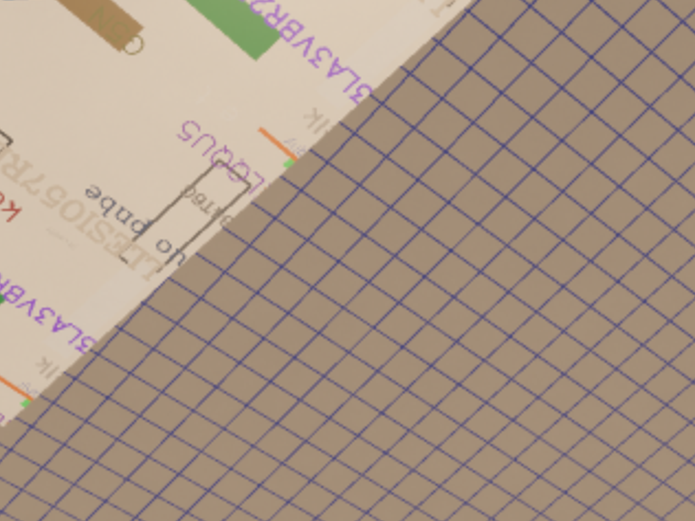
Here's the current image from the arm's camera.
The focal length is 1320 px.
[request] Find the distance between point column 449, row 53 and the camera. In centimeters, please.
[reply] About 51.0 cm from the camera.
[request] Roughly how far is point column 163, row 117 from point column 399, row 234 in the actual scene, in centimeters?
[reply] approx 10.9 cm
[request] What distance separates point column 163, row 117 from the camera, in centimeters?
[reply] 52.1 cm from the camera.
